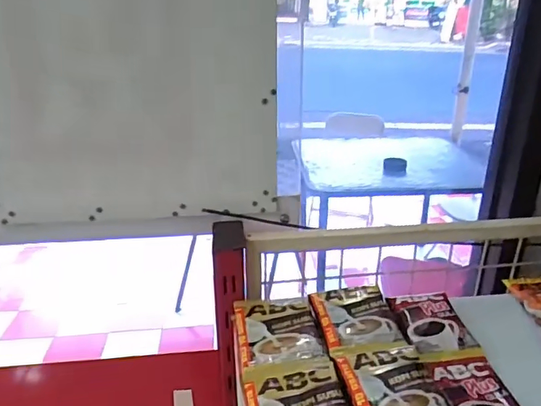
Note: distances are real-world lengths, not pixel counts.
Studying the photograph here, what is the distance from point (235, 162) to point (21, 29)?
0.254m

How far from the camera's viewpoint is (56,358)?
210.9cm

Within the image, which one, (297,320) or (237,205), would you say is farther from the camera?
(237,205)

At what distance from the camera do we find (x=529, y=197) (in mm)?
618

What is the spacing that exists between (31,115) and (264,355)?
1.158 feet

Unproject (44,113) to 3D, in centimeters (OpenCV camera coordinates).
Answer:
(-24.3, -9.6, 52.6)

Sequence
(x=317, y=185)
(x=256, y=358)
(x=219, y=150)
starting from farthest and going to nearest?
1. (x=317, y=185)
2. (x=219, y=150)
3. (x=256, y=358)

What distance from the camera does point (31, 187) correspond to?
0.555 metres

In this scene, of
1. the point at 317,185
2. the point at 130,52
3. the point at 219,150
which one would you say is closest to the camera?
the point at 130,52

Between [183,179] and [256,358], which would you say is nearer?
[256,358]

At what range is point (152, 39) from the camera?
510 millimetres

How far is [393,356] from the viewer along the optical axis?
457 mm

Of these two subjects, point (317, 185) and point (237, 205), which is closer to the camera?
point (237, 205)

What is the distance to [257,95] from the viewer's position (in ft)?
1.758

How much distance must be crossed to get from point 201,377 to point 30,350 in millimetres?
1781

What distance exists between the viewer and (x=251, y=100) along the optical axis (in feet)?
1.769

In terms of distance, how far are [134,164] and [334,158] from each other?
1917 mm

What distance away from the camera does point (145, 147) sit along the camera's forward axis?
1.830 ft

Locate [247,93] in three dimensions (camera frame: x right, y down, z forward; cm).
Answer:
(-2.5, -12.4, 53.7)

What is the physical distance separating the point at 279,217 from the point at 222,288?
0.378ft

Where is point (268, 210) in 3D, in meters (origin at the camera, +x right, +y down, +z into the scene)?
(-0.003, 0.010, 0.591)

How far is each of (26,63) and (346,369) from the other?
44.2 centimetres

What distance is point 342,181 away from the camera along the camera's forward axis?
6.835ft
